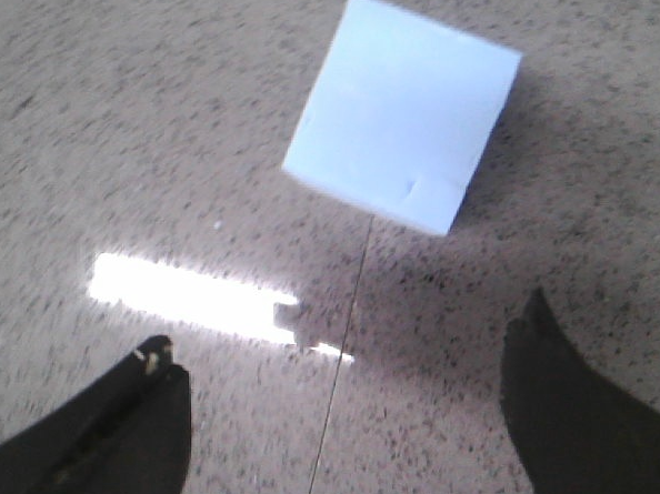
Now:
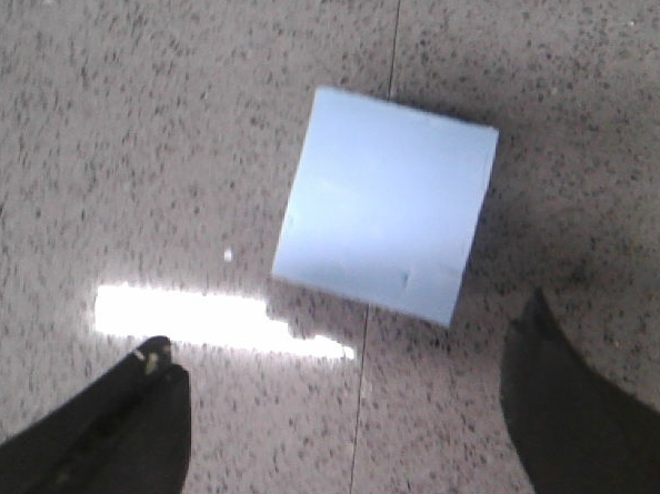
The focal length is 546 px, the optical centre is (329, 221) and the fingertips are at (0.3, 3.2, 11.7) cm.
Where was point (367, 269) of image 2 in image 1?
[373, 172]
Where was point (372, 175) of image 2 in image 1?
[393, 83]
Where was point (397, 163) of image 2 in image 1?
[419, 73]
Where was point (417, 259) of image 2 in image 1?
[424, 167]
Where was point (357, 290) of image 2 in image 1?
[360, 191]
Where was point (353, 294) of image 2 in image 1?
[355, 197]
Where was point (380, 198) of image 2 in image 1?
[397, 105]
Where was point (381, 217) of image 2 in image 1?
[395, 123]
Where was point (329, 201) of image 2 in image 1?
[347, 103]
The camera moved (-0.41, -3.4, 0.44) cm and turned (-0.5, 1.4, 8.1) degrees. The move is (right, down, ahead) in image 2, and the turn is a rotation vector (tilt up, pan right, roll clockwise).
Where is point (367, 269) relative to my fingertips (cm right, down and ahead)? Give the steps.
Match in image 1: (373, 172)
Lens distortion: small
With the camera's turn undone = (373, 172) rotated by (0.5, -1.4, -8.1) degrees = (352, 163)
Parallax in y = 163 - 269 = -106 px
Pixels from centre = 163 - 221 = -58 px
Depth = (focal length * move down - pixels from centre * move ahead) / parallax = (546 * (-3.4) - (-58) * 0.44) / (-106) = (-1856.4 - (-25.52)) / (-106) = -1830.88 / (-106) = 17.3 cm
Right of the camera = (x - centre x) * depth / focal length = (367 - 329) * 17.3 / 546 = 1.2 cm
Down from the camera = (y - centre y) * depth / focal length = (269 - 221) * 17.3 / 546 = 1.5 cm
Offset = (right, down, depth) - fingertips = (1.2, 1.5, 17.3) - (0.3, 3.2, 11.7) = (0.9, -1.7, 5.6) cm
Between the fingers? no
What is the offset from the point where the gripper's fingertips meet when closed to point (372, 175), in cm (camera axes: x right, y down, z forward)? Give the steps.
Match in image 1: (393, 83)
Lens distortion: small
With the camera's turn undone = (393, 83) rotated by (0.5, -1.4, -8.1) degrees = (359, 72)
Parallax in y = 72 - 175 = -103 px
Pixels from centre = 72 - 221 = -149 px
Depth = (focal length * move down - pixels from centre * move ahead) / parallax = (546 * (-3.4) - (-149) * 0.44) / (-103) = (-1856.4 - (-65.56)) / (-103) = -1790.84 / (-103) = 17.4 cm
Right of the camera = (x - centre x) * depth / focal length = (372 - 329) * 17.4 / 546 = 1.4 cm
Down from the camera = (y - centre y) * depth / focal length = (175 - 221) * 17.4 / 546 = -1.5 cm
Offset = (right, down, depth) - fingertips = (1.4, -1.5, 17.4) - (0.3, 3.2, 11.7) = (1.1, -4.7, 5.7) cm
Between the fingers? no
